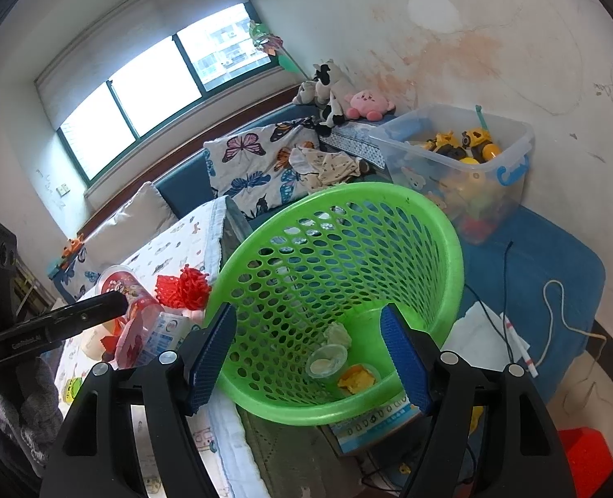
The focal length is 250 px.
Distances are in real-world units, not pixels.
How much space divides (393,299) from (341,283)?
0.096 metres

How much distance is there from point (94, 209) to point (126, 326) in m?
2.215

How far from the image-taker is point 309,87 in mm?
1154

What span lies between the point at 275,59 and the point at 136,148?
1.376 meters

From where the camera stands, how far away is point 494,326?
0.386 m

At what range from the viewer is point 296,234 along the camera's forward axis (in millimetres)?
349

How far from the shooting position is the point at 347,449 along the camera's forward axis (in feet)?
0.992

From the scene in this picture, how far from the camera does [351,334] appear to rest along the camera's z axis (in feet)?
1.402

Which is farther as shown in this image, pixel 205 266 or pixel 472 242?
pixel 472 242

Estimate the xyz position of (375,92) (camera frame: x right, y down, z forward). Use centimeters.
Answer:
(30.9, -69.1, 93.8)

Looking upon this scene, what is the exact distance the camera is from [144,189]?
1.120m

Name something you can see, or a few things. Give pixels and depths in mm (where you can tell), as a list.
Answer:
- green perforated basket (454, 255): 171 mm
- small lidded cup (325, 360): 366 mm
- crumpled scrap (337, 334): 400 mm
- clear toy bin (462, 161)
- orange wrapper (357, 377): 329 mm

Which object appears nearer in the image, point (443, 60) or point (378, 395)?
point (378, 395)

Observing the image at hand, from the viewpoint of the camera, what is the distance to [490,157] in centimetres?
49.0

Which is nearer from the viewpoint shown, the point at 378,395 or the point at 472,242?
the point at 378,395

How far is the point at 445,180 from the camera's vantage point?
51.8 centimetres

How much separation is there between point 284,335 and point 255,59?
86.00 inches

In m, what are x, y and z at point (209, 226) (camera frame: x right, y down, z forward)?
(-0.203, -0.046, 0.502)
